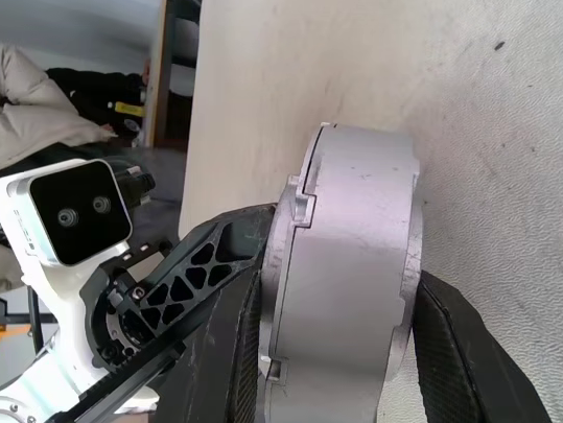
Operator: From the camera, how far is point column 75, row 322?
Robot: 161 millimetres or so.
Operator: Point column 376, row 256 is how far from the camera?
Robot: 84 millimetres or so.
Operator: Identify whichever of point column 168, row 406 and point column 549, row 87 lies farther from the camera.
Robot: The more distant is point column 549, row 87.
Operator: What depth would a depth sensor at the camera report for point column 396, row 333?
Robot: 85 millimetres or so.
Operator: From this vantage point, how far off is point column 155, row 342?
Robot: It's about 142 millimetres away.
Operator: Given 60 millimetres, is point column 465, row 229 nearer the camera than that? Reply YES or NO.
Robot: NO
